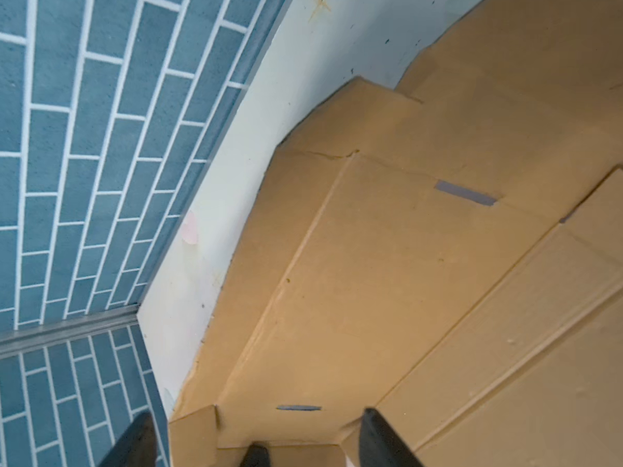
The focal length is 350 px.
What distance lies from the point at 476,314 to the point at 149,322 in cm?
59.8

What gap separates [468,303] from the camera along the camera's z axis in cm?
25.6

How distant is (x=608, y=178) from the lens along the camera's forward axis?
21.3 cm

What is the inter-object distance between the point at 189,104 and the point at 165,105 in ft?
0.10

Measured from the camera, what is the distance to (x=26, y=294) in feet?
1.71

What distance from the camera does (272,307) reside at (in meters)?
0.20

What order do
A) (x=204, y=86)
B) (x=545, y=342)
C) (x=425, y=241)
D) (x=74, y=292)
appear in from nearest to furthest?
(x=425, y=241) < (x=545, y=342) < (x=204, y=86) < (x=74, y=292)

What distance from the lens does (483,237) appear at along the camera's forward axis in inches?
8.47

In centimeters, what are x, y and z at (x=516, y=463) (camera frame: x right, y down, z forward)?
(12.7, 13.7, 25.1)

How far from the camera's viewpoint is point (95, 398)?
627 mm

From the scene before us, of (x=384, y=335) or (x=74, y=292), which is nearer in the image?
(x=384, y=335)

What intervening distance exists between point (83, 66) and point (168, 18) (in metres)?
0.09

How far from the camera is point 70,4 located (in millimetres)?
263

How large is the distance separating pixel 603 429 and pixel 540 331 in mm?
52

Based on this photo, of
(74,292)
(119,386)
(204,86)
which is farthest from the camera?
(119,386)

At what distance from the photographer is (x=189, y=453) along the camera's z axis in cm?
23.2

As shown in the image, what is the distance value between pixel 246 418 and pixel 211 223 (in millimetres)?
274

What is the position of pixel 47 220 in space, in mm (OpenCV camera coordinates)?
(-361, -16, 425)

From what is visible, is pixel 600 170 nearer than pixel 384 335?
Yes

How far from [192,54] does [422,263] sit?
1.030 feet

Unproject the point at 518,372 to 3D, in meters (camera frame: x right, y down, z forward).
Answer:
(0.126, 0.081, 0.247)

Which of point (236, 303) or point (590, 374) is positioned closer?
point (236, 303)

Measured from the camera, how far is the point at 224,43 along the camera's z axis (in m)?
0.38
